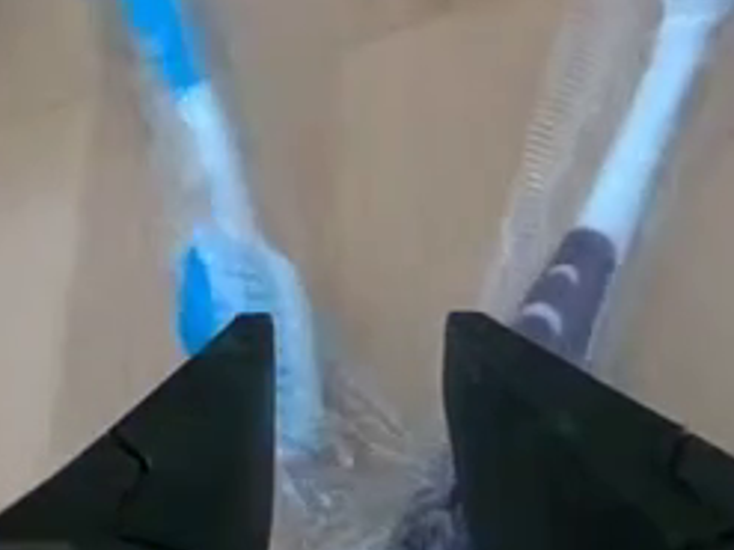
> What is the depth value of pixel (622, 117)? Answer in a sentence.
The camera is 5.0 in from pixel (622, 117).
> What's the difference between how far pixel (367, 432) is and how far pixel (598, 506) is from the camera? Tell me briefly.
Roughly 2.1 in.
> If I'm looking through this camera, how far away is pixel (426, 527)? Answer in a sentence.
Pixel (426, 527) sits about 4.6 in away.
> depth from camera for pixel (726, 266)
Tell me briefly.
Somewhere near 4.6 in.
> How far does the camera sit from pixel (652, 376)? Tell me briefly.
Somewhere near 4.6 in.
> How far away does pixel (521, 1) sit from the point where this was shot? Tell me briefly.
Maybe 5.6 in.
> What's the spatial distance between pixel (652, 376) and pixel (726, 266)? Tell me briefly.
About 0.6 in, straight-line.
